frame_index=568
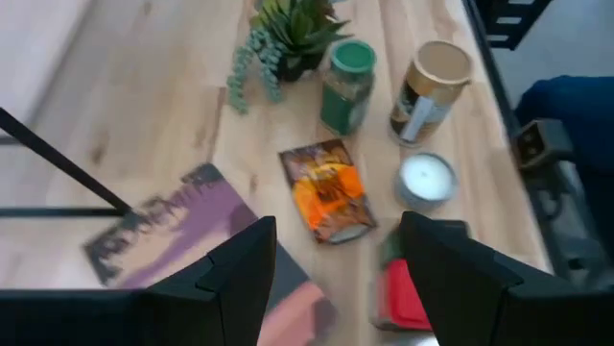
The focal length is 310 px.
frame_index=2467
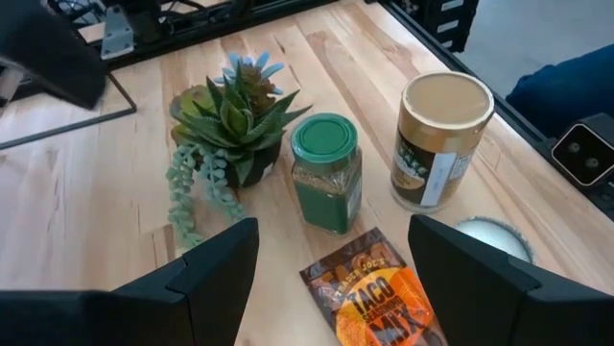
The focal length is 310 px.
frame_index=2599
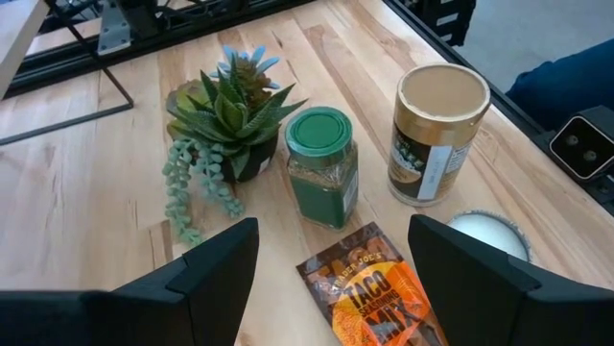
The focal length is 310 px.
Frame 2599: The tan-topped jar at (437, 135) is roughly 5.2 cm across.
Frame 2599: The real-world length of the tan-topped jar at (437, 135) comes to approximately 11.4 cm.
